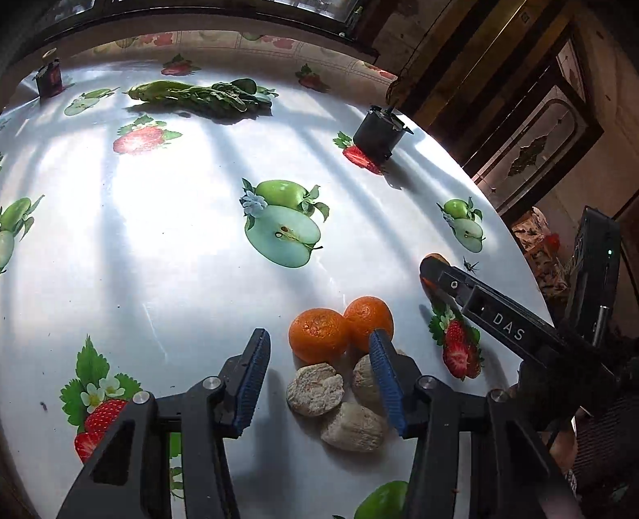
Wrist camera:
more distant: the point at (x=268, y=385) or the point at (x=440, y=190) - The point at (x=440, y=190)
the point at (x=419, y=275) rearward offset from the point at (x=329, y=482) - 12.2 cm
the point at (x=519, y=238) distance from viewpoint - 256.9 cm
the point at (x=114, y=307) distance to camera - 10.6 cm
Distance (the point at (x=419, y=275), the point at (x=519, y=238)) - 352.4 cm
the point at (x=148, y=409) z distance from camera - 5.5 cm
